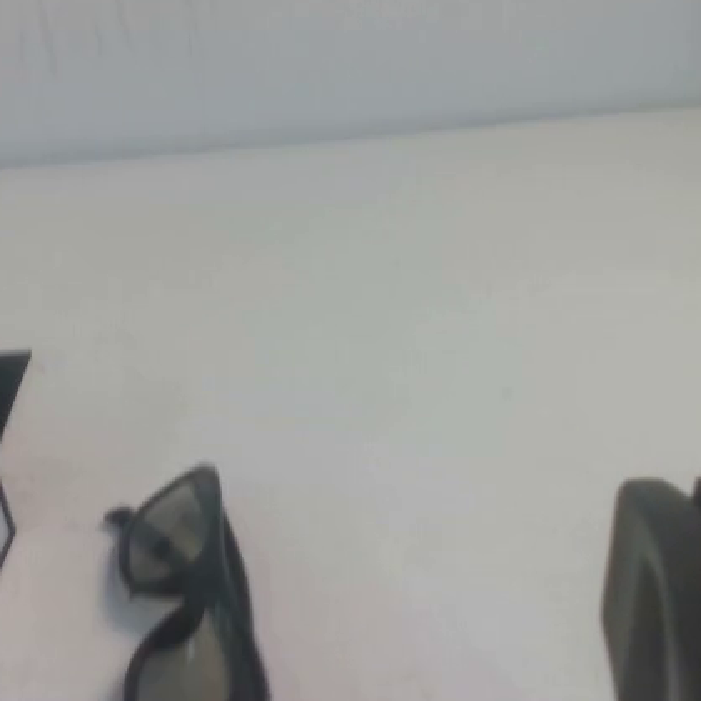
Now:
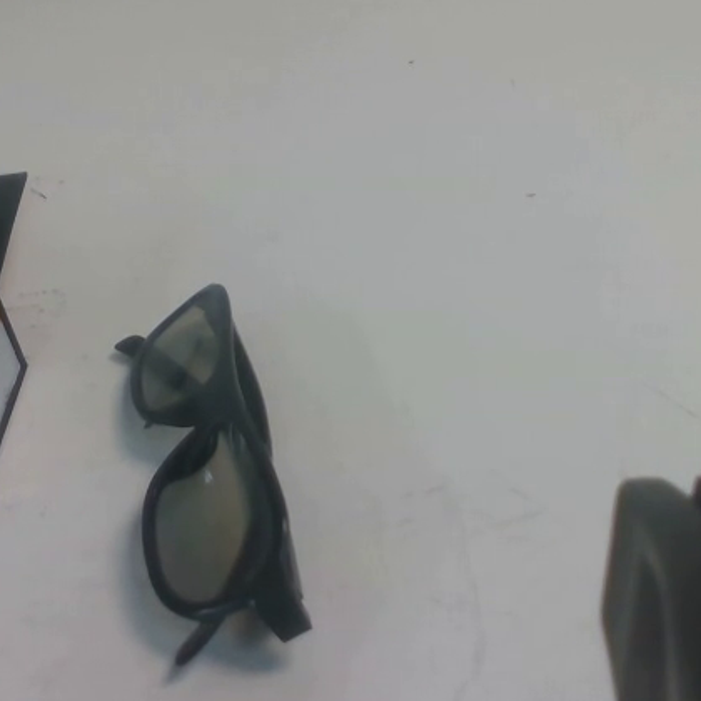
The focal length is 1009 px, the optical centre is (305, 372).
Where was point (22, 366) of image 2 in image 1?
[11, 532]
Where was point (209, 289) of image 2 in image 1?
[200, 467]
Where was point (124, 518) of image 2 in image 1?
[103, 689]
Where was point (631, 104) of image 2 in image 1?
[596, 310]
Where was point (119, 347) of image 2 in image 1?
[108, 517]
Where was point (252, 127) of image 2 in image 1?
[244, 312]
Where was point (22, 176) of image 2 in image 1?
[26, 353]
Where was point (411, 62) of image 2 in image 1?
[393, 261]
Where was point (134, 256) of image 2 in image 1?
[126, 428]
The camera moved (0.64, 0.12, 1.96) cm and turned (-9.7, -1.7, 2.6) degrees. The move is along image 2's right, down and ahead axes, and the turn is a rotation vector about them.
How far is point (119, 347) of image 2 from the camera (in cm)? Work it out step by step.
Same point in image 1: (108, 517)
Lens distortion: small
Without the rotation = (108, 517) rotated by (9.7, 1.7, -2.6) degrees = (144, 353)
Shift in x = 144 − 119 = 25 px
Pixels from centre = 144 − 305 = -161 px
Depth = (focal length × move right − pixels from centre × move ahead) ÷ shift = (1009 × 0.64 − (-161) × 1.96) ÷ 25 = (645.76 − (-315.56)) ÷ 25 = 961.32 ÷ 25 = 38.5 cm
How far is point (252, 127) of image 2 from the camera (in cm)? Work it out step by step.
Same point in image 1: (244, 312)
Lens distortion: small
Without the rotation = (244, 312) rotated by (9.7, 1.7, -2.6) degrees = (266, 140)
Shift in x = 266 − 252 = 14 px
Pixels from centre = 266 − 305 = -39 px
Depth = (focal length × move right − pixels from centre × move ahead) ÷ shift = (1009 × 0.64 − (-39) × 1.96) ÷ 14 = (645.76 − (-76.44)) ÷ 14 = 722.2 ÷ 14 = 51.6 cm
